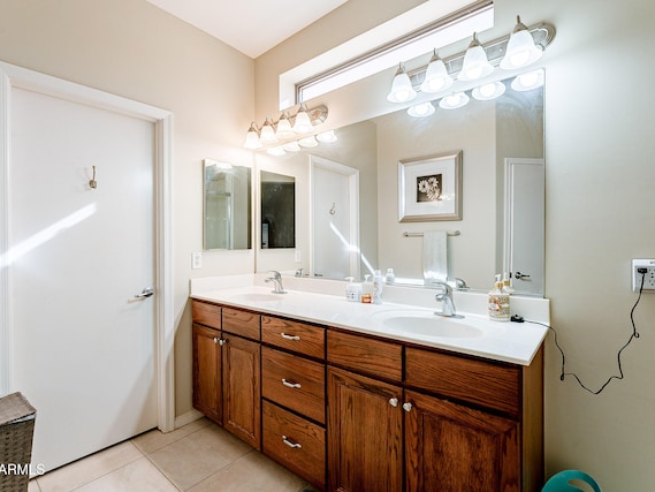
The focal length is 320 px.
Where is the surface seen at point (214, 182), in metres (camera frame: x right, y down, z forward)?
(-0.83, -0.47, 2.35)

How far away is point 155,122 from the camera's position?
6.88ft

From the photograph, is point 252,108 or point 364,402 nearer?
point 364,402

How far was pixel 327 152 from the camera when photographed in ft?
7.28

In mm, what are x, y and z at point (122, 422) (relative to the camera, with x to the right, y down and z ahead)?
(-1266, 1089, 1969)

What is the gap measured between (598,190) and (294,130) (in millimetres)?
1788

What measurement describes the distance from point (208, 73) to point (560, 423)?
2.92m

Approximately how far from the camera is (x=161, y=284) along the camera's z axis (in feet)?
6.82

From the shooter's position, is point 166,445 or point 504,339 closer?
point 504,339

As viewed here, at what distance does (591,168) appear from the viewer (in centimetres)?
128

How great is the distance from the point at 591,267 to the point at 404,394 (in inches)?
36.1

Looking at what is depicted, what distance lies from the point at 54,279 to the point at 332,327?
1.54 m

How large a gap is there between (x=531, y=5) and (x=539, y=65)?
27cm

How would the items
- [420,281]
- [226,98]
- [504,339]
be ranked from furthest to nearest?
[226,98] > [420,281] > [504,339]

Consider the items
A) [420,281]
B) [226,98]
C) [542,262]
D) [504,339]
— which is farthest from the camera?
[226,98]

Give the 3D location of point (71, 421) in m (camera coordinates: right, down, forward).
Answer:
(-1.43, 0.98, 1.78)

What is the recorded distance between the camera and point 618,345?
4.00 feet

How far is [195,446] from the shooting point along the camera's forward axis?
1940 millimetres

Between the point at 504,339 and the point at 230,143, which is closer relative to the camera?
the point at 504,339

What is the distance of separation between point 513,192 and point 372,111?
0.96 meters

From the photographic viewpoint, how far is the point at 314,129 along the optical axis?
228cm

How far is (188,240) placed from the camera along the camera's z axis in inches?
87.2

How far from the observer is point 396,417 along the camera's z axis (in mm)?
1208
